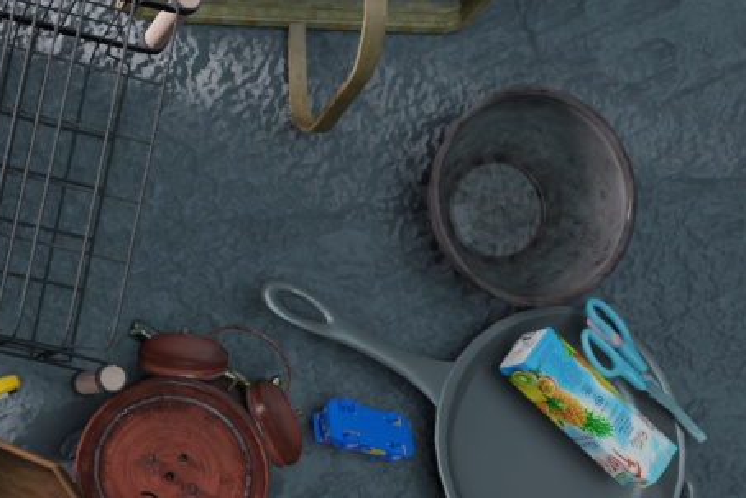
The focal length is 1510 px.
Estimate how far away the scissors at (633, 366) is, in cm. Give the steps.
Edges: (593, 297), (698, 441)
Physical size parallel to the image plane ≈ 12.2 cm
Size in the image = √((698 - 593)² + (441 - 297)²) = 178 px
Distance = focal length · physical size / size in the image = 1510 · 12.2 / 178 = 103.5 cm
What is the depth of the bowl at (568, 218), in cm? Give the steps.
Edges: (530, 87), (530, 306)
Physical size parallel to the image plane ≈ 14.8 cm
Size in the image = 306 - 87 = 219 px
Distance = focal length · physical size / size in the image = 1510 · 14.8 / 219 = 102.0 cm
